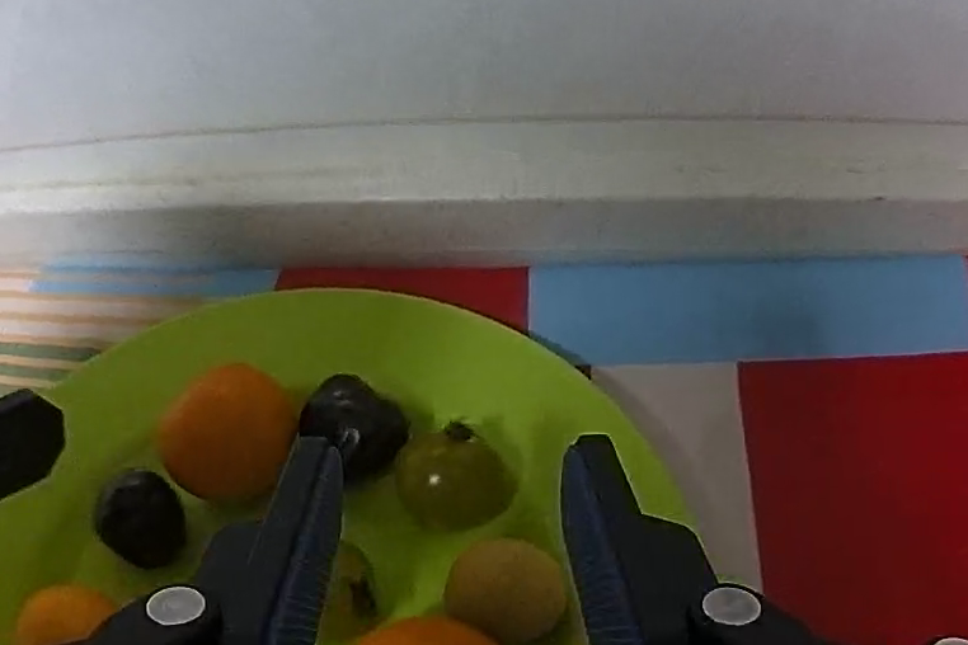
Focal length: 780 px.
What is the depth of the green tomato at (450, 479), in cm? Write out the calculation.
Actual size: about 2.9 cm
Opposite edges: (401, 504), (500, 455)
Size in the image = sqrt((500 - 401)^2 + (504 - 455)^2) = 110 px
Distance = focal length * actual size / size in the image = 780 * 2.9 / 110 = 20.6 cm
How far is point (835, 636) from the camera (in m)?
0.168
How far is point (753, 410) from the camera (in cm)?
22.1
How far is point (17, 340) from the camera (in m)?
0.268
